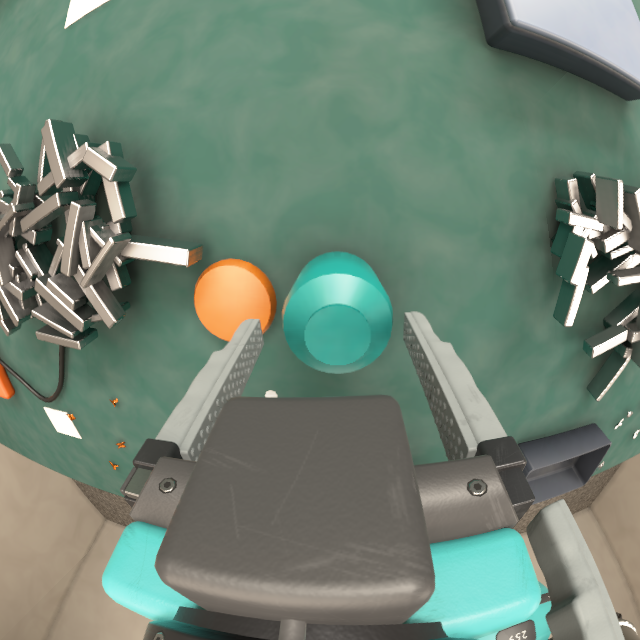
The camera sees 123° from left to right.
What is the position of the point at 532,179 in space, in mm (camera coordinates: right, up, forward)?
(166, 110, 174)

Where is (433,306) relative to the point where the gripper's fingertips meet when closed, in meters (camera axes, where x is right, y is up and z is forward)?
(0.081, 0.015, 0.052)

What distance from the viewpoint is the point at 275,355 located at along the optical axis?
0.802 ft

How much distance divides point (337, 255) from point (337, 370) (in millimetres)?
74

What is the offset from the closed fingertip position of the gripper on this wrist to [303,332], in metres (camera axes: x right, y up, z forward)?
(-0.016, -0.002, -0.013)

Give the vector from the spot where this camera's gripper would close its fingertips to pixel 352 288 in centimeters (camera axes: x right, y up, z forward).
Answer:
(0.9, 2.1, -1.9)

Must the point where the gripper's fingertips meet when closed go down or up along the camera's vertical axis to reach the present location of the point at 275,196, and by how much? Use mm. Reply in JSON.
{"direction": "up", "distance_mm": 91}

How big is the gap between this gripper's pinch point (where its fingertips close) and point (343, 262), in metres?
0.039

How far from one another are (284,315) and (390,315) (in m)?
0.057

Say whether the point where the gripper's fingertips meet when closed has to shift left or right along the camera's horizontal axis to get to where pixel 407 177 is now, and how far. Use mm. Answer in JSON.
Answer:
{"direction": "right", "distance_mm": 53}

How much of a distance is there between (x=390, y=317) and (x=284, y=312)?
5.7 cm

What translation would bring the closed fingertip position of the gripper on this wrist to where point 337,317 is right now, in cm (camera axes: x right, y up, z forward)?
(0.2, 0.6, -2.1)

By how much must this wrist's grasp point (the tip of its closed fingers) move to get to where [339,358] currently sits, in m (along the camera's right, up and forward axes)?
(0.003, -0.015, -0.012)

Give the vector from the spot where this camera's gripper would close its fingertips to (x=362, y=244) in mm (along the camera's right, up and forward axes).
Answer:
(23, 58, 37)

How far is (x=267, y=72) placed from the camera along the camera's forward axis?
158 mm

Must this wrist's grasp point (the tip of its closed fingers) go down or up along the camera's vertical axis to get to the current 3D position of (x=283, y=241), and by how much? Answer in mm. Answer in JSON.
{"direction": "up", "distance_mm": 61}

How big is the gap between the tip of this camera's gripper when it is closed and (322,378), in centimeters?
9.4

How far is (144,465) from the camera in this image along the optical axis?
0.068m

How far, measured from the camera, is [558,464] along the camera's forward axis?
293 mm

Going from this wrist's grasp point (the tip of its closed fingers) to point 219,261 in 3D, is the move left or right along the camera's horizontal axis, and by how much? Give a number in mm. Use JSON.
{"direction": "left", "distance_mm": 82}
